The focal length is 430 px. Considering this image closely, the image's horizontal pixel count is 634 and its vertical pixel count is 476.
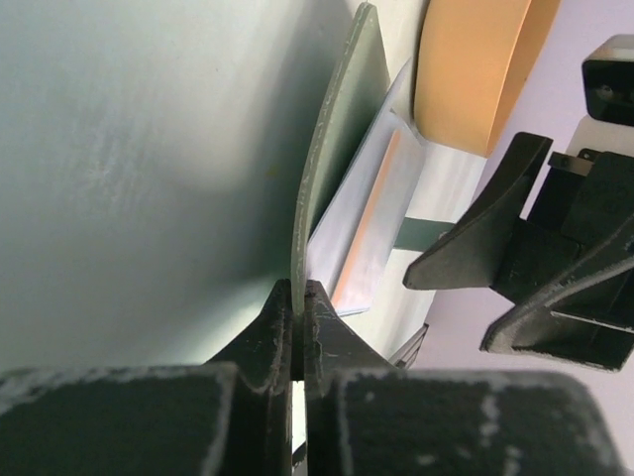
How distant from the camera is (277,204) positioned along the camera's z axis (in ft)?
0.46

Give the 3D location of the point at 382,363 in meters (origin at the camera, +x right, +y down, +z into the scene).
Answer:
(0.013, 0.024, 0.082)

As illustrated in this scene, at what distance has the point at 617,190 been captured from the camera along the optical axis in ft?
0.74

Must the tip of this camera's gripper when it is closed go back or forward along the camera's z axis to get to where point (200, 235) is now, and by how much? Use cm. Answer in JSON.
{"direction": "back", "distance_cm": 4.0}

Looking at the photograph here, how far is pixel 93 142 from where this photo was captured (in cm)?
7.4

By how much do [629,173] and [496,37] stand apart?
0.365 ft

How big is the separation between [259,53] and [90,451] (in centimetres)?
9.7

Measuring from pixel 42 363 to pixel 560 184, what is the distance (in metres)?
0.28

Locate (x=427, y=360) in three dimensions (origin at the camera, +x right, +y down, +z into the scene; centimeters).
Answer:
(21.0, 23.4, 81.8)

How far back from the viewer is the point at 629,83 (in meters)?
0.23

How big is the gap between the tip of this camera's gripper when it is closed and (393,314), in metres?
0.29

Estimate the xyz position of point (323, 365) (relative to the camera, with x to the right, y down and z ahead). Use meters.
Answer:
(0.001, 0.023, 0.078)

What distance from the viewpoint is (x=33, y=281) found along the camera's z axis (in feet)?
0.24

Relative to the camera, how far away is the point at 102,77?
0.07m

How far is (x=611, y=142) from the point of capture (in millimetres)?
246

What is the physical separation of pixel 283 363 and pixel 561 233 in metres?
0.22

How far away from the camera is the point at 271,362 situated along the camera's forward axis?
8.0cm

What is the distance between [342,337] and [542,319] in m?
0.14

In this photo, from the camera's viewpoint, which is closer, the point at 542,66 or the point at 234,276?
the point at 234,276

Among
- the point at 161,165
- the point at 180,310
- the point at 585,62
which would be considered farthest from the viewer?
the point at 585,62

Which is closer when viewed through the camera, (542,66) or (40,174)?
(40,174)

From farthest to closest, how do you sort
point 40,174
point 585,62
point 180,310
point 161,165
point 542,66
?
point 542,66
point 585,62
point 180,310
point 161,165
point 40,174

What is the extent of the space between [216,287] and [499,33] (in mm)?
151

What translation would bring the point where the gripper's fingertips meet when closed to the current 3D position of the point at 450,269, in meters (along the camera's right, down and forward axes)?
(0.084, 0.000, 0.103)

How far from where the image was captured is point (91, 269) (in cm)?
8.3

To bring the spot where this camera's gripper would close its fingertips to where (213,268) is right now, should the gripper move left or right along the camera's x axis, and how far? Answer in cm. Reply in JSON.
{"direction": "left", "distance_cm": 2.3}
